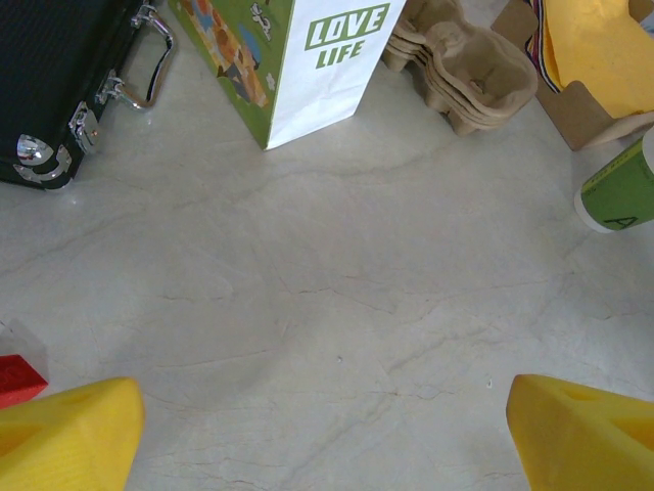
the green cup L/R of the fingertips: right
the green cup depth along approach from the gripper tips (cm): 31.1
